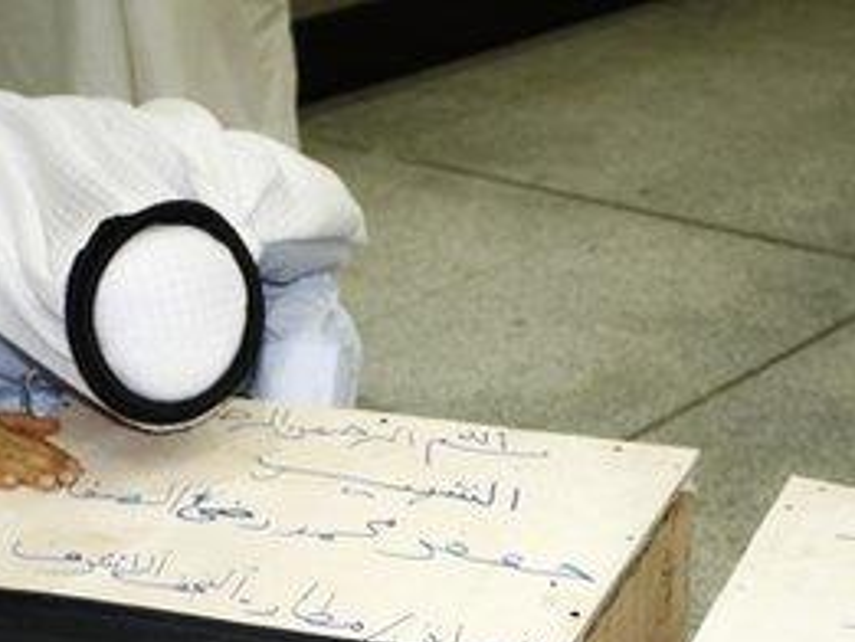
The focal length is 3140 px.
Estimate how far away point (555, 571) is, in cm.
265.2
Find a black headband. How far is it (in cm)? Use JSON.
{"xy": [86, 312], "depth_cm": 272.8}
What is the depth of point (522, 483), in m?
2.794
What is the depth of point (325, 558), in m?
2.690
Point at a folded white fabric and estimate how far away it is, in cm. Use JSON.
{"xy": [60, 237], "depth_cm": 284.5}
